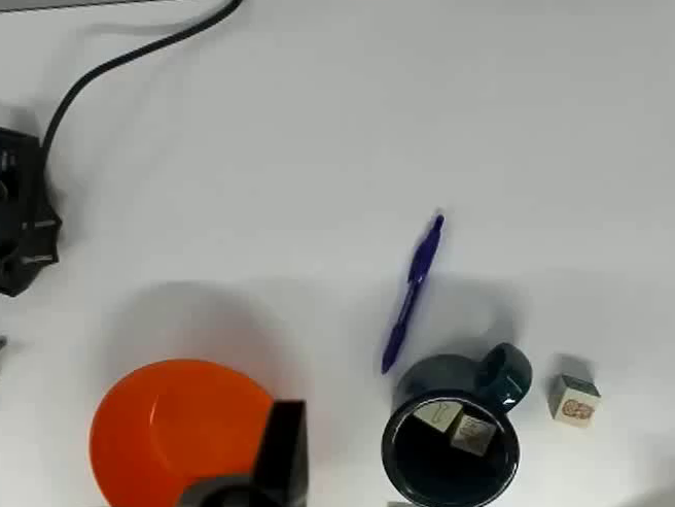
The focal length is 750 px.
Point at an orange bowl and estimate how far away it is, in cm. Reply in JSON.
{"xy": [183, 411], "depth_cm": 67.1}
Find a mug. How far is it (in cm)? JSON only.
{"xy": [449, 435], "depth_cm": 63.4}
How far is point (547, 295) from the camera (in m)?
0.61
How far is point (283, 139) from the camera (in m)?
0.59
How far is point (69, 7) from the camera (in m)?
0.57
